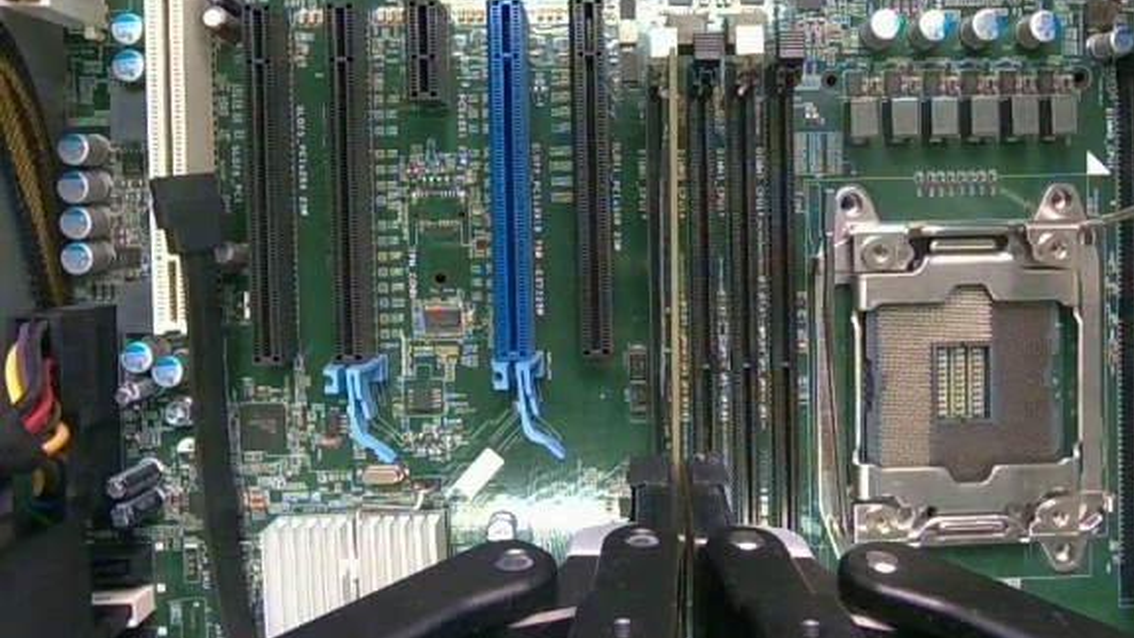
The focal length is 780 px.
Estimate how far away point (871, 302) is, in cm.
19.9
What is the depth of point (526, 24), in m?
0.202
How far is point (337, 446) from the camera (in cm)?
20.2
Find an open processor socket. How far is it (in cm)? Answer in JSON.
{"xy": [963, 381], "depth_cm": 20.2}
